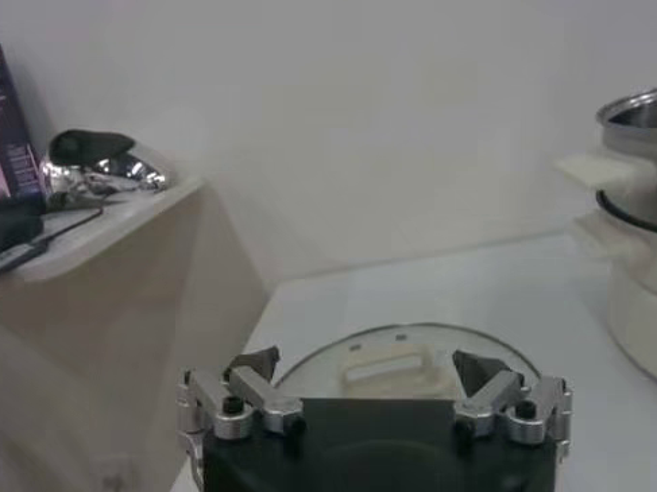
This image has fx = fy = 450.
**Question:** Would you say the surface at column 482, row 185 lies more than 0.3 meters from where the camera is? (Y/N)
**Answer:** Y.

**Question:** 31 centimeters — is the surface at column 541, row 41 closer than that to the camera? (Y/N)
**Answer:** N.

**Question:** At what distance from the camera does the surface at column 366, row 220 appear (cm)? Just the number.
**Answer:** 71.5

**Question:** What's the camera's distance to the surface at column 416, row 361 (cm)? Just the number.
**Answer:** 39.7

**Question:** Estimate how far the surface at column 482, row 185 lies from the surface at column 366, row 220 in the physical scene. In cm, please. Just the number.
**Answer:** 18.7

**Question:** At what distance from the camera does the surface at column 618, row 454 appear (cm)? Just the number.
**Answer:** 31.9

